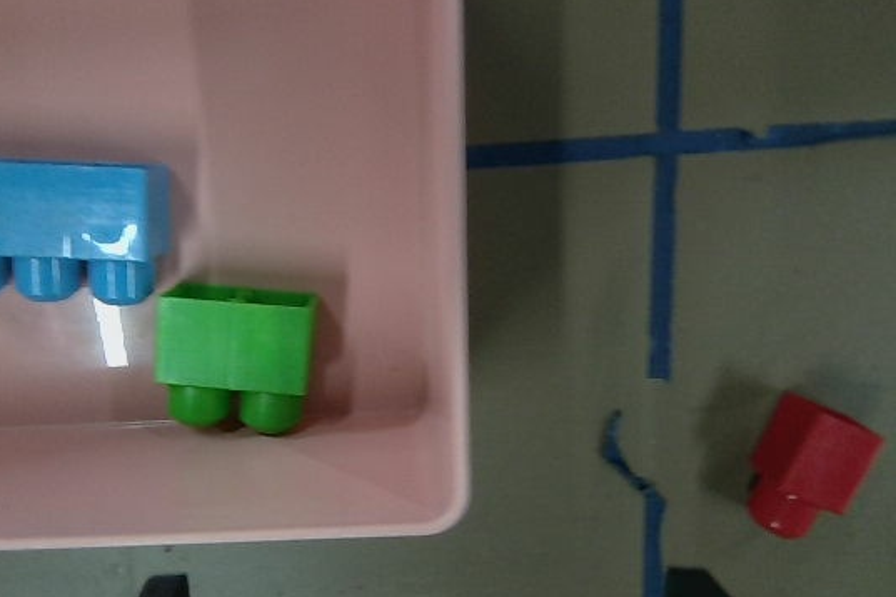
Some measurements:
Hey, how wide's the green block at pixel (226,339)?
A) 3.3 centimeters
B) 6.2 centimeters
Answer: B
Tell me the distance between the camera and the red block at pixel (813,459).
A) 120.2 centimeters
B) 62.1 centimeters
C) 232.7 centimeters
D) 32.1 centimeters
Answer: D
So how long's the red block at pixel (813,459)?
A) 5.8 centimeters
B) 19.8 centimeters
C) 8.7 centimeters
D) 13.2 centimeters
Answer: A
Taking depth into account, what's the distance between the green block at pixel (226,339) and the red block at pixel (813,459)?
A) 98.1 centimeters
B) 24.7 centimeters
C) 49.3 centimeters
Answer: B
